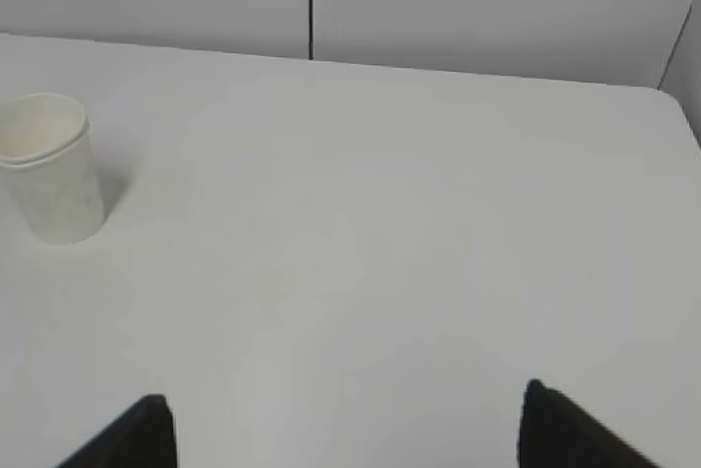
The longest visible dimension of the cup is 4.1in.
